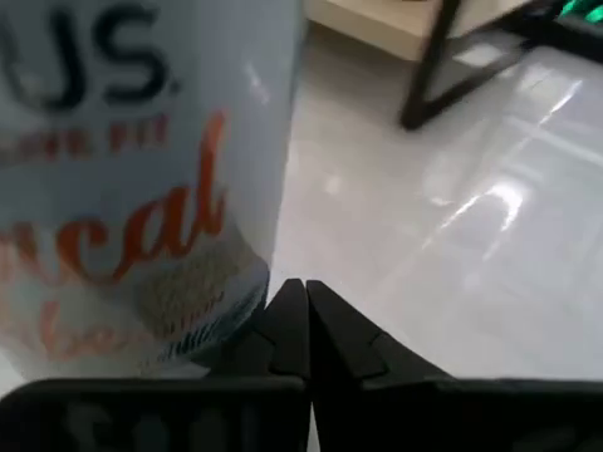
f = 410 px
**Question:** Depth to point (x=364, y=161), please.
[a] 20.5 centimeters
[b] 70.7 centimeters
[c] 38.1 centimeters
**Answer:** [a]

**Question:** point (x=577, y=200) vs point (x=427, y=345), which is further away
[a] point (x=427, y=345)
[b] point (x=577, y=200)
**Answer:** [b]

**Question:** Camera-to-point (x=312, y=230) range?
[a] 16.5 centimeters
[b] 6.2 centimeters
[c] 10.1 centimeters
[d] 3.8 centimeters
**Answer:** [a]

